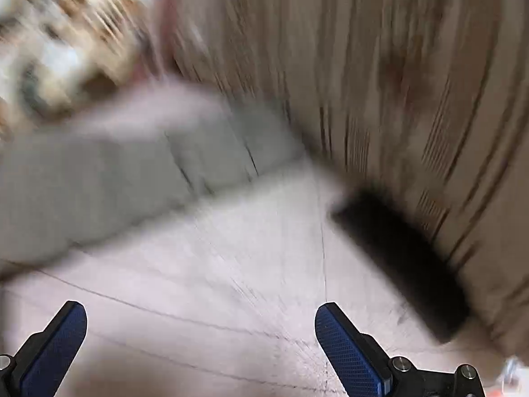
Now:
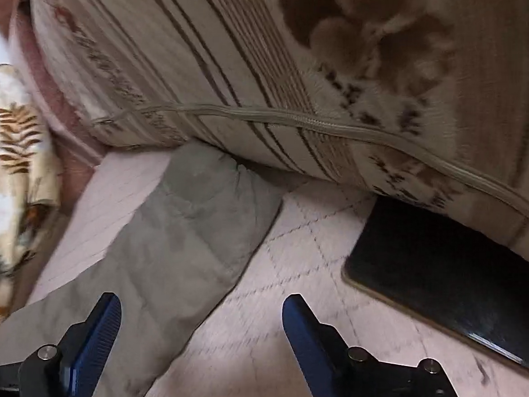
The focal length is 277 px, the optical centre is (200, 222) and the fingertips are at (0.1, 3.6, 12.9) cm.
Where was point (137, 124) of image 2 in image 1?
[223, 64]
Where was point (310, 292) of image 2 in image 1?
[302, 212]
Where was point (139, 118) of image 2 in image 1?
[230, 60]
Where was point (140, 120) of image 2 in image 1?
[229, 62]
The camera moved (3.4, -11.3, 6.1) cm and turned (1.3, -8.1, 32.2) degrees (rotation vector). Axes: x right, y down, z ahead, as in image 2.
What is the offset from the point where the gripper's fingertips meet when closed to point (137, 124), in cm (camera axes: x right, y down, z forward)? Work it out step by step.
Same point in image 1: (223, 64)
Lens distortion: too large to triangulate
Depth ≈ 32.2 cm
Right of the camera ≈ -7.8 cm
Down from the camera ≈ -12.2 cm
Offset = (right, down, depth) − fingertips = (-7.8, -12.2, 32.2) − (0.1, 3.6, 12.9) = (-7.9, -15.8, 19.3) cm
Would the fingertips close on that exact spot? no
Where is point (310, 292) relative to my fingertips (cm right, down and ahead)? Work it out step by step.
Same point in image 1: (302, 212)
Lens distortion: small
Corrected for the turn = (302, 212) rotated by (-1.3, 8.1, -32.2) degrees = (326, 151)
Shift in y = 151 − 292 = -141 px
Pixels from centre = 151 − 222 = -71 px
Depth = (focal length × move down − pixels from centre × move ahead) / shift = (277 × (-11.3) − (-71) × 6.1) / (-141) = (-3130.1 − (-433.1)) / (-141) = -2697 / (-141) = 19.1 cm
Right of the camera ≈ 8.2 cm
Down from the camera ≈ 5.2 cm
Offset = (right, down, depth) − fingertips = (8.2, 5.2, 19.1) − (0.1, 3.6, 12.9) = (8.1, 1.6, 6.2) cm
Would the fingertips close on that exact spot? no
